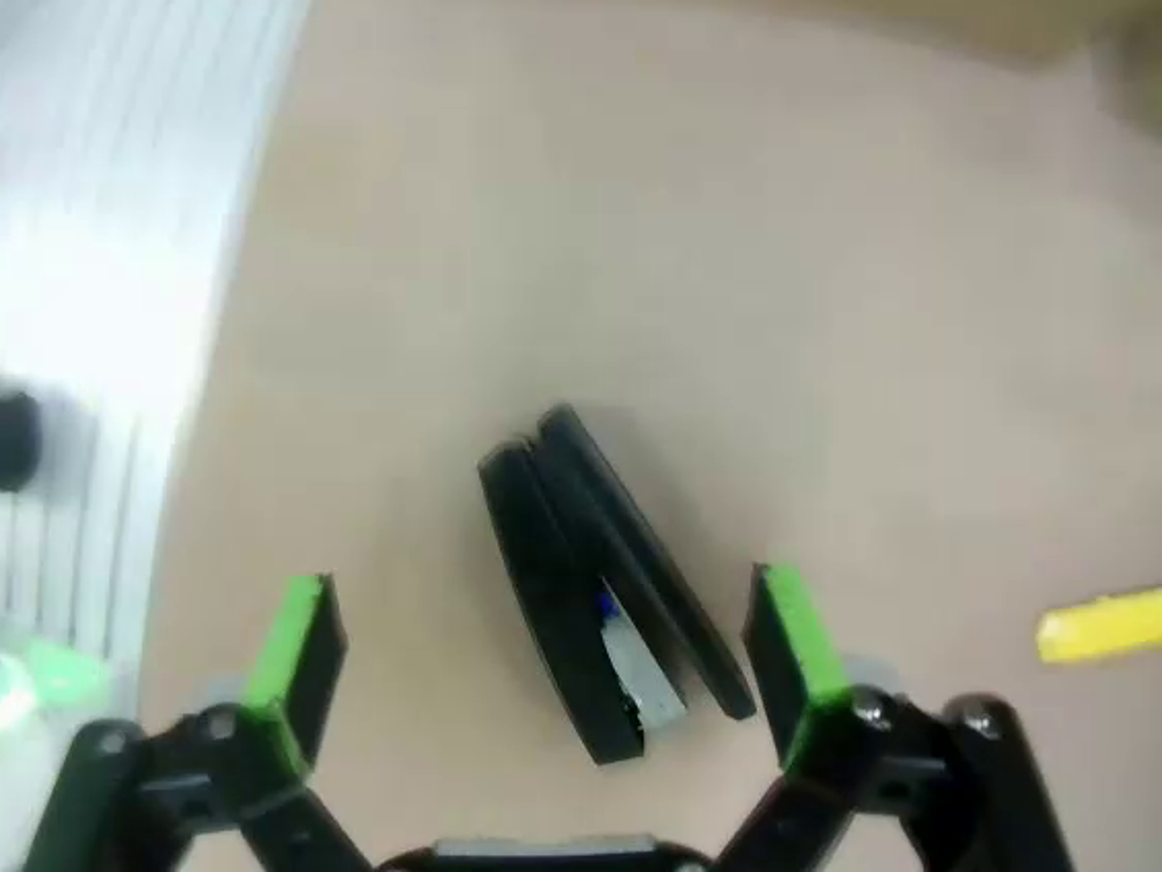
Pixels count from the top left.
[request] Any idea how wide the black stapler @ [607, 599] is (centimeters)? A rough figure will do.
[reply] 5
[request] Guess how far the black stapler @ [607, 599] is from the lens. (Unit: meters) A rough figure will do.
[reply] 0.22
